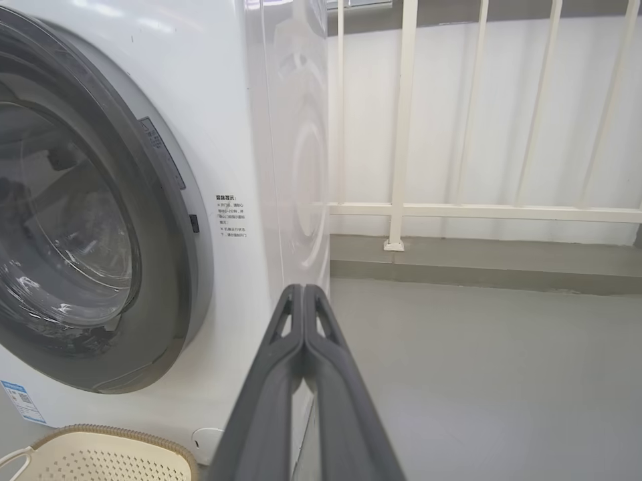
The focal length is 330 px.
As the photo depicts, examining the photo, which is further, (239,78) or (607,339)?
(607,339)

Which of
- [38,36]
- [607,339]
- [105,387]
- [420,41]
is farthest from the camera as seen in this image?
[420,41]

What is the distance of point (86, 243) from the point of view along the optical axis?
1.486 feet

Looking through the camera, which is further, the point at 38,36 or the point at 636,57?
the point at 636,57

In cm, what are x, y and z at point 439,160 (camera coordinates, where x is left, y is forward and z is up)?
(-37.4, 107.0, 25.4)

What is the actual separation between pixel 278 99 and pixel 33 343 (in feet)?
1.577

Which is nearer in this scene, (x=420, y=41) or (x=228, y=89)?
(x=228, y=89)

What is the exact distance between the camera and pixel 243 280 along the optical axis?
360 millimetres

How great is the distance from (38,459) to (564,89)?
1.438m

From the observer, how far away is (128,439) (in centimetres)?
45.2

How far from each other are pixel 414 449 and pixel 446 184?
31.07 inches

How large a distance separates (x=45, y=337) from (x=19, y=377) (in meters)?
0.210

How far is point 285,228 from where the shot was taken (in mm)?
406

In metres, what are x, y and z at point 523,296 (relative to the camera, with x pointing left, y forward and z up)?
(-0.614, 1.039, -0.169)

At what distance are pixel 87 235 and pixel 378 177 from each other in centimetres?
85.4

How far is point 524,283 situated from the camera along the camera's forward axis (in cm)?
106.3

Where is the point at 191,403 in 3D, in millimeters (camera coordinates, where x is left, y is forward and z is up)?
(186, 456, -236)

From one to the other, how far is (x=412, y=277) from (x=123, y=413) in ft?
2.901

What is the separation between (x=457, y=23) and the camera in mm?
931

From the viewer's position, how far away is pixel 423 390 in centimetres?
70.2

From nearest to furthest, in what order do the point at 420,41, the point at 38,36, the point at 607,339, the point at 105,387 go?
the point at 38,36
the point at 105,387
the point at 607,339
the point at 420,41

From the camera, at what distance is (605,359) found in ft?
2.535

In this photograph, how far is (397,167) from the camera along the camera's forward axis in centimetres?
102.5
